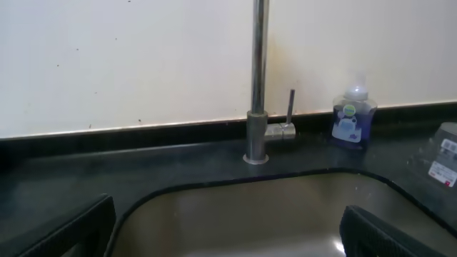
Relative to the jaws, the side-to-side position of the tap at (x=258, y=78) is 1.7 in to the right.
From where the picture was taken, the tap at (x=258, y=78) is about 14.4 in away.
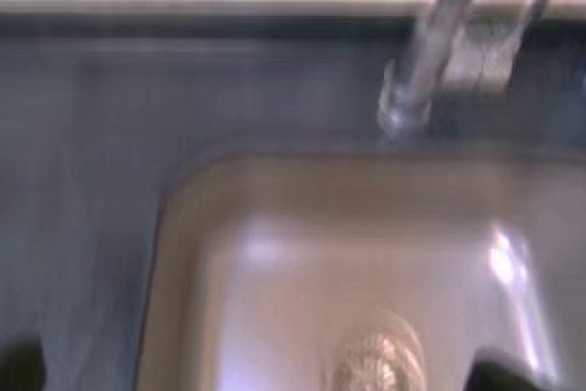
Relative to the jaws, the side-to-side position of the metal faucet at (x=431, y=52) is 5.1 in to the right.
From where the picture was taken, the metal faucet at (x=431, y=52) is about 13.2 in away.
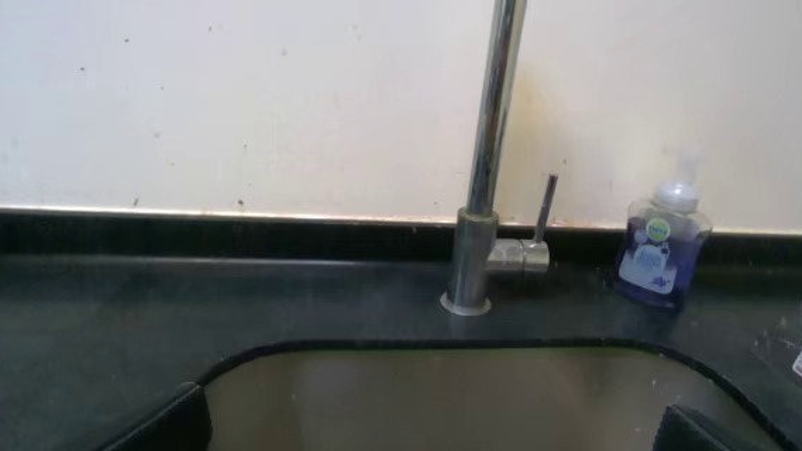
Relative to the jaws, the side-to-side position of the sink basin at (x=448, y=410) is 0.4 in to the right.
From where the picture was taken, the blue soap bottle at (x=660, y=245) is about 18.2 in away.
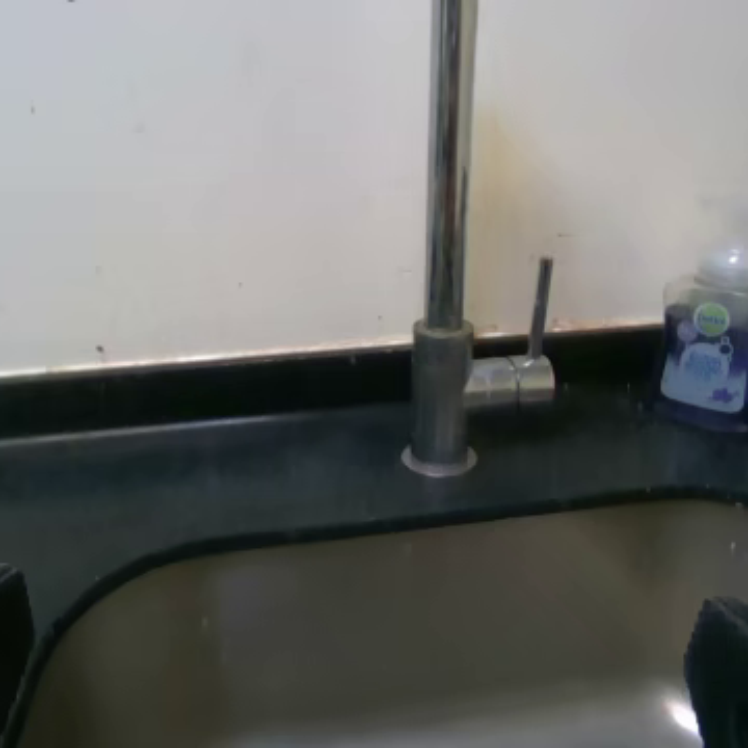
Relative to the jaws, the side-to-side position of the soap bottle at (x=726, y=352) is 9.5 in to the right.
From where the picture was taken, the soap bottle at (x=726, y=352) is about 18.0 in away.
